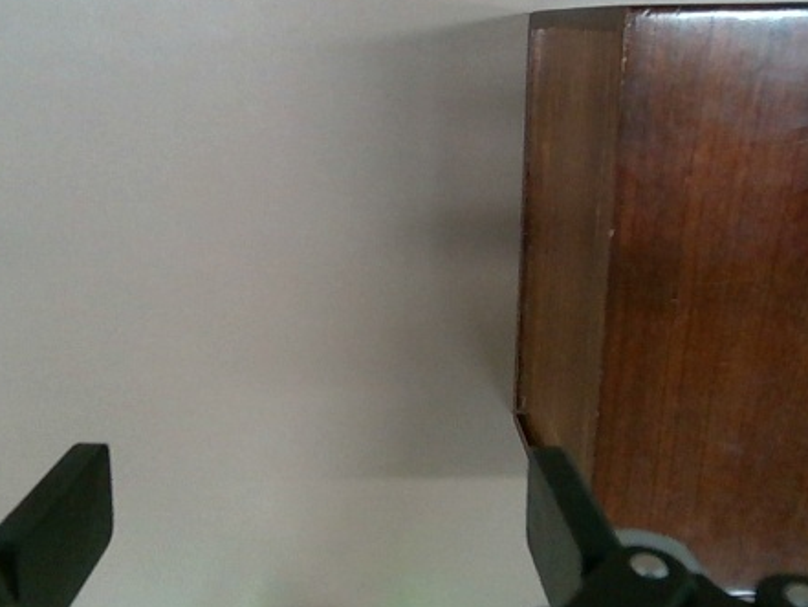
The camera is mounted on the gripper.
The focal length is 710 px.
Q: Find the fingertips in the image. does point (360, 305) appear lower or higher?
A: higher
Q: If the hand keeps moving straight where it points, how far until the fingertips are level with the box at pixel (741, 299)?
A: 8.4in
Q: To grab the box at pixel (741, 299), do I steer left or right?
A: right
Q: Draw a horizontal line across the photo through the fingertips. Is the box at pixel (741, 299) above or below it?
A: above
